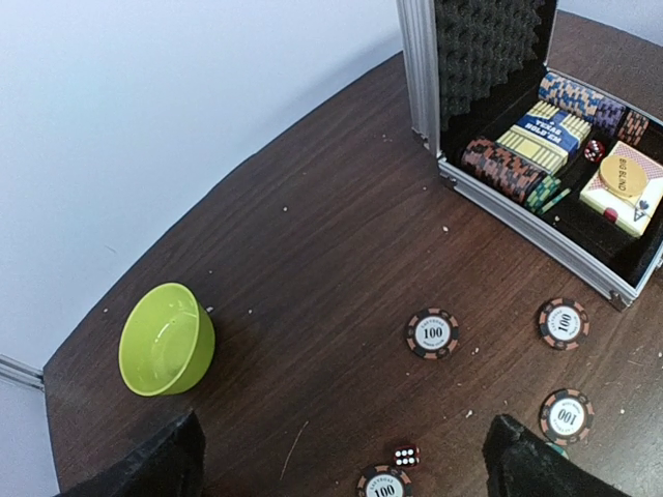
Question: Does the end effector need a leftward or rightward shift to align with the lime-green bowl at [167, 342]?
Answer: Left

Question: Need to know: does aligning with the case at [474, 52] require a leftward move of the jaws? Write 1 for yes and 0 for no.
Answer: 0

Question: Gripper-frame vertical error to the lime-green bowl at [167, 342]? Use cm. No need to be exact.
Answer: Down: 13 cm

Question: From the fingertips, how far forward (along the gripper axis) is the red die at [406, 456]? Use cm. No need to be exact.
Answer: Around 7 cm

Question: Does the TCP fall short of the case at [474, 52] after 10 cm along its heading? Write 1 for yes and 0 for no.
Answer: 1

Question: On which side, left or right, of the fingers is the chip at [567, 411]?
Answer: Right

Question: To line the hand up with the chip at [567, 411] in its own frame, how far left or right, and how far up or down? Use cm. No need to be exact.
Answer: Right: 16 cm and down: 9 cm

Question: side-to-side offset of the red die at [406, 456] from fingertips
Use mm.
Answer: Right: 43 mm

